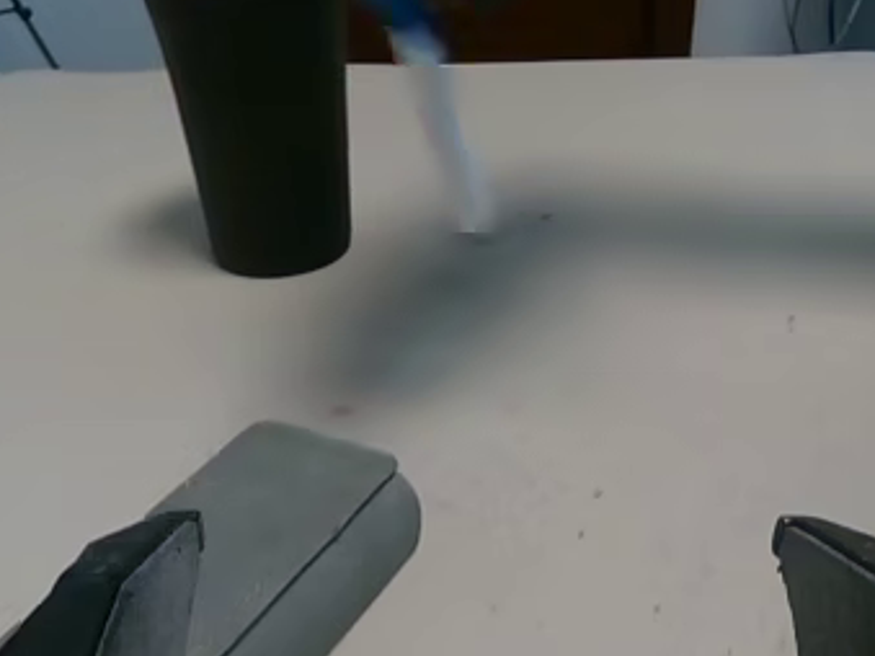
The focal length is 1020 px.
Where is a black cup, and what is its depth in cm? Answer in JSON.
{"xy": [246, 14], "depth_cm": 34.2}
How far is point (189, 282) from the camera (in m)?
0.415
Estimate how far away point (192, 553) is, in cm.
11.5
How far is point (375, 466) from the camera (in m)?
0.253
